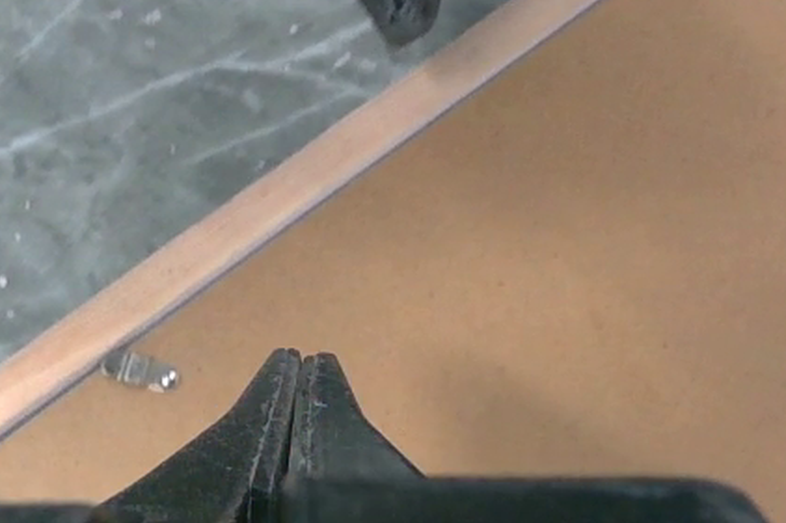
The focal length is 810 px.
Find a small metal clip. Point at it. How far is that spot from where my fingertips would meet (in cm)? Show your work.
Where the fingertips would meet: at (305, 371), depth ≈ 14.9 cm
Small metal clip: at (138, 371), depth ≈ 23.3 cm
Forward = object depth - fingertip depth = 23.3 - 14.9 = 8.4 cm
Right of the fingertips ≈ -5.1 cm
Down from the fingertips ≈ 1.1 cm
Straight-line distance = √(forward² + right² + down²) = √(8.4² + (-5.1)² + 1.1²) = 9.9 cm
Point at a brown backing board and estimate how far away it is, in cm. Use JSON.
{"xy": [725, 259], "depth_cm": 23.9}
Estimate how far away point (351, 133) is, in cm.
24.2
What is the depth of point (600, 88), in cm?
24.9
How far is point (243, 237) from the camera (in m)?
0.231
